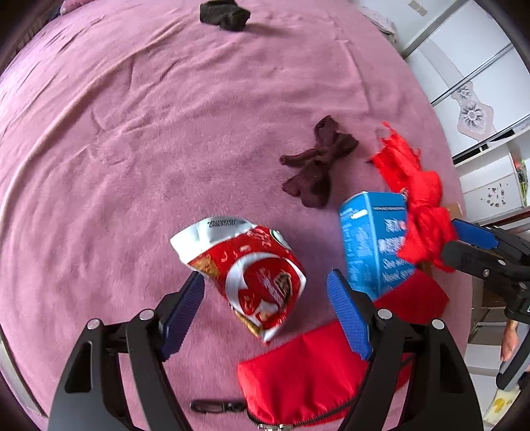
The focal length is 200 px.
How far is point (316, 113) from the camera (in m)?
0.20
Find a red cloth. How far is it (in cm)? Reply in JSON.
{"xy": [420, 205], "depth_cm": 13.6}
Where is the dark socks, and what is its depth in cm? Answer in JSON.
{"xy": [314, 172], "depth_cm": 15.6}
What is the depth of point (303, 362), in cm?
11.5
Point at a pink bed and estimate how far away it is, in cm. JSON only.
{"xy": [165, 133], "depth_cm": 15.4}
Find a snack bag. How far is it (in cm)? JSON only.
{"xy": [252, 275], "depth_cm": 12.0}
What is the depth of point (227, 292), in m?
0.12
